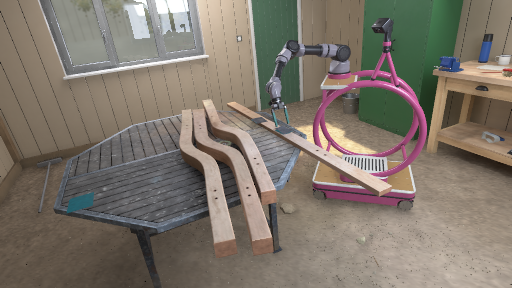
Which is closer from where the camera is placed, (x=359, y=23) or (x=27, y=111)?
(x=27, y=111)

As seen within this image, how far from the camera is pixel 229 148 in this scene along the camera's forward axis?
1701mm

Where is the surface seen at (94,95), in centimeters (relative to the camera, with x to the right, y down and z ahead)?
(-211.2, -63.4, 380.3)

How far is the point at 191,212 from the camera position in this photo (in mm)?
1301

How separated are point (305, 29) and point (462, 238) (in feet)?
12.502

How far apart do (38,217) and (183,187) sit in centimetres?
209.0

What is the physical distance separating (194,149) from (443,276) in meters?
1.677

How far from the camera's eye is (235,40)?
171.24 inches

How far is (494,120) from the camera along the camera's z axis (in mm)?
2985

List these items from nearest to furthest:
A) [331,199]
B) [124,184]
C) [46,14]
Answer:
[124,184]
[331,199]
[46,14]

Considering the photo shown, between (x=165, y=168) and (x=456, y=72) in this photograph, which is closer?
(x=165, y=168)

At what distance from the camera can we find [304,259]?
1963 mm

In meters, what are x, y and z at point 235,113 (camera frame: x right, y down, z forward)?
(-0.178, -0.264, 2.518)

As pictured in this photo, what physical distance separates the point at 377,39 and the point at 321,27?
5.313 ft

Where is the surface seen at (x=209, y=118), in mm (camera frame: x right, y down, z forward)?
(-357, -196, 2233)

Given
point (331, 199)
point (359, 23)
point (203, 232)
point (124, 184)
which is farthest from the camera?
point (359, 23)

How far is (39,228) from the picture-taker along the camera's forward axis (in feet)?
8.373

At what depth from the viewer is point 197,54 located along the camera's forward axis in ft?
13.993

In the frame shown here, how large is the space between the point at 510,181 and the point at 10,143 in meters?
5.280

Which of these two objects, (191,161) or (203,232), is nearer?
(191,161)

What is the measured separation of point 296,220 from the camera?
2.326 metres

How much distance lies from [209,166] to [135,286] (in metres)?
1.044

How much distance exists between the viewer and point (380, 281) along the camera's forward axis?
5.759ft
